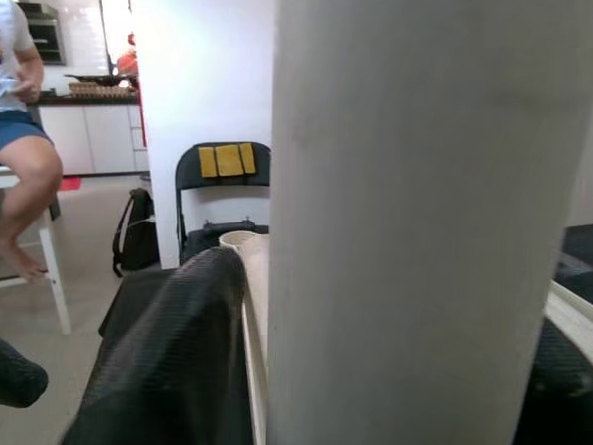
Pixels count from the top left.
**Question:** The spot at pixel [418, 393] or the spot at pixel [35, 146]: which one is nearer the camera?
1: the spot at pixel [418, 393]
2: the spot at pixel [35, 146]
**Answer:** 1

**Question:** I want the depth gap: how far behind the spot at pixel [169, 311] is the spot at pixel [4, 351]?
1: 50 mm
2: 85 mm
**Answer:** 2

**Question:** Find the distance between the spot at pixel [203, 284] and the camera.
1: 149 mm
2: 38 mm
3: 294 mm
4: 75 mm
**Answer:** 4

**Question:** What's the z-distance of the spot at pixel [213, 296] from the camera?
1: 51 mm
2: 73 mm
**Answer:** 2

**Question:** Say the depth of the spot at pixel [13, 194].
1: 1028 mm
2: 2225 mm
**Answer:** 1

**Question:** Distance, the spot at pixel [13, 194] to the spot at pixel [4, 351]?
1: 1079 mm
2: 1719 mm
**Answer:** 1

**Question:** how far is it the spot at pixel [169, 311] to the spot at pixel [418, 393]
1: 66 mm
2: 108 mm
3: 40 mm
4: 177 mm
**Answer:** 3

